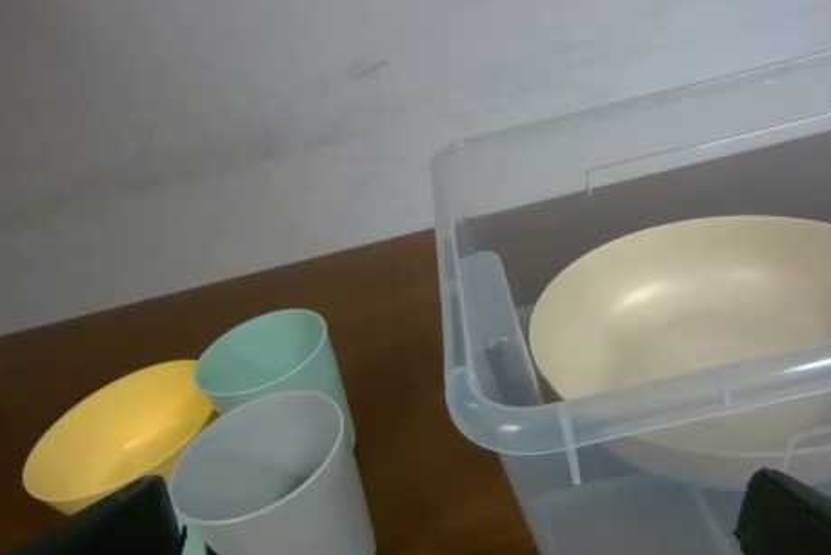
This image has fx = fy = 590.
Determine whether the green cup is within 10 cm of the end-effector fingertips. -> No
